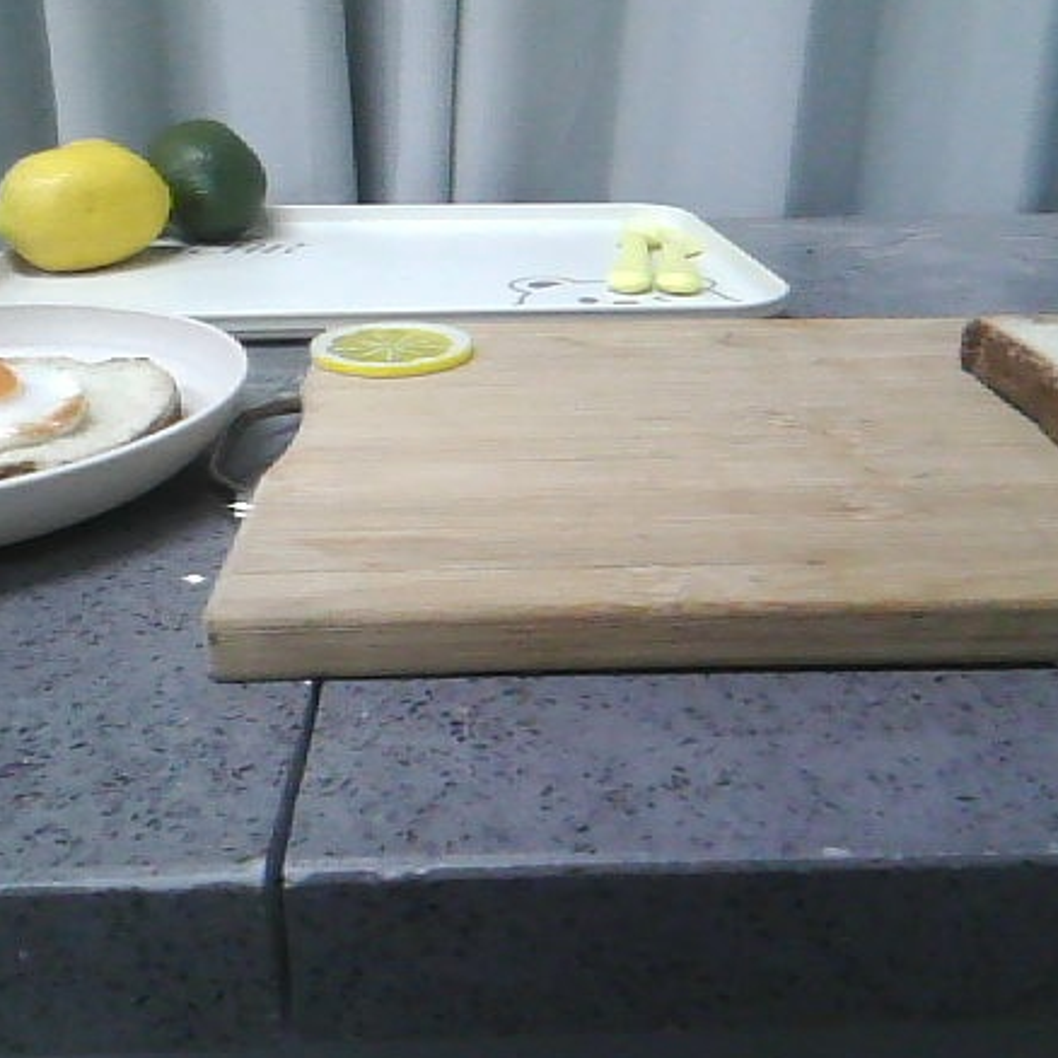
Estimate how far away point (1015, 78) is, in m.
0.785
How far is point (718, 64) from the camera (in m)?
0.789
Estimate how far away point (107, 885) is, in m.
0.203
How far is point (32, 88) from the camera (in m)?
0.827
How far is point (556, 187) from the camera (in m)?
0.825
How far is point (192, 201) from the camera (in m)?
0.648
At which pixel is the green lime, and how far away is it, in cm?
(216, 182), 65.0 cm
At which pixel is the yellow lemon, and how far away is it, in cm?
(66, 206), 58.3 cm
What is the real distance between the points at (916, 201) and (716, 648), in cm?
69.0
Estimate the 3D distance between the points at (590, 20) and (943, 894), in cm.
71.5
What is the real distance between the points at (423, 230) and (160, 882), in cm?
58.1
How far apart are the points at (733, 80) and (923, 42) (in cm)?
14.8
